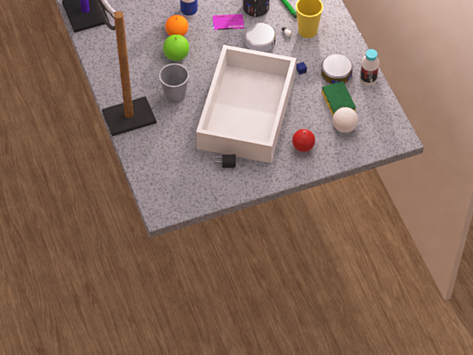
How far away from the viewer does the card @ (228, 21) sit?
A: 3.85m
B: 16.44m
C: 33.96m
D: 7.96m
A
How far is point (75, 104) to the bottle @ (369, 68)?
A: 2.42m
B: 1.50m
B
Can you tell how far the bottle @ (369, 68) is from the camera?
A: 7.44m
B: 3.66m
B
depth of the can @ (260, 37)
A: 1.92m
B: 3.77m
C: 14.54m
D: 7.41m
B
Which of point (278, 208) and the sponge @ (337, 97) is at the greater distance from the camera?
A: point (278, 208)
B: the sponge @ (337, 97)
A
